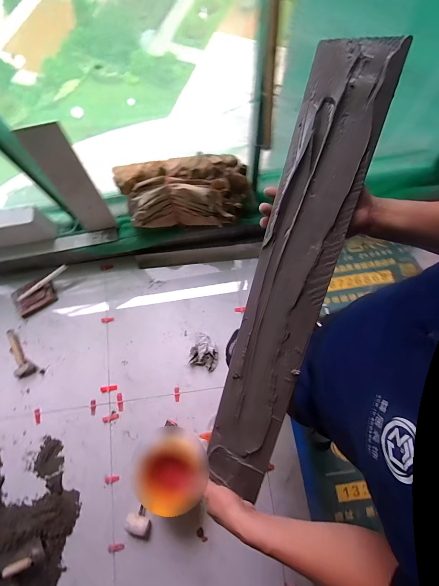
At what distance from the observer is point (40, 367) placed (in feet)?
4.934

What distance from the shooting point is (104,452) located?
1387 millimetres

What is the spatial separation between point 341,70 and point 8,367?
1836 millimetres

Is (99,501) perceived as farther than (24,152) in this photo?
Yes

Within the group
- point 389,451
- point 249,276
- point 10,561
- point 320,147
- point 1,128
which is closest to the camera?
point 389,451

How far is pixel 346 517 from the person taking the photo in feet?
3.929

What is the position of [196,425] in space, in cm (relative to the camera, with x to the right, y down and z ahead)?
(-11.4, 66.1, 140.0)

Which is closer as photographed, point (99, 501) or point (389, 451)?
point (389, 451)

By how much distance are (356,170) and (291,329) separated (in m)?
0.257

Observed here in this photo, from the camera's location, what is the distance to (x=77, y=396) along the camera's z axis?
146.2cm

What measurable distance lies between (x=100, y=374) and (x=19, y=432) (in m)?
0.487

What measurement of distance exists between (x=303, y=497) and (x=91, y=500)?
0.983m

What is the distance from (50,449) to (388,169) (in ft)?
7.453

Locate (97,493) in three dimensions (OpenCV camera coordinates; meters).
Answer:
(-0.580, 0.954, 1.330)

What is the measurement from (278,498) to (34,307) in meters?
1.555

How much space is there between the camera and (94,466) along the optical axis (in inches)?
53.88

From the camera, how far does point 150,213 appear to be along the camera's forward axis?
1.317 m

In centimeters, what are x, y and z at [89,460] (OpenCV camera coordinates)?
(-64.3, 82.7, 138.1)

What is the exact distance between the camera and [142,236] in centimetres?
150.1

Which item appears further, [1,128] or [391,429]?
[1,128]

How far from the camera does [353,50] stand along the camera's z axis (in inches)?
15.23

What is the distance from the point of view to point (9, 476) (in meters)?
1.370

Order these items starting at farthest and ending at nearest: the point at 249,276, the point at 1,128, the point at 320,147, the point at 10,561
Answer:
the point at 249,276, the point at 10,561, the point at 1,128, the point at 320,147
